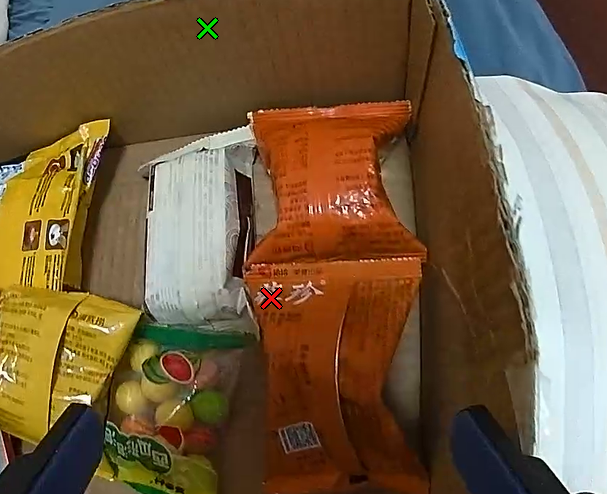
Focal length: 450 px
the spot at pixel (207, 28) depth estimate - 183 mm.
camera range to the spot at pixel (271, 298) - 192 mm.
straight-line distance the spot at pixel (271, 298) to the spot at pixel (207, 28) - 124 mm.
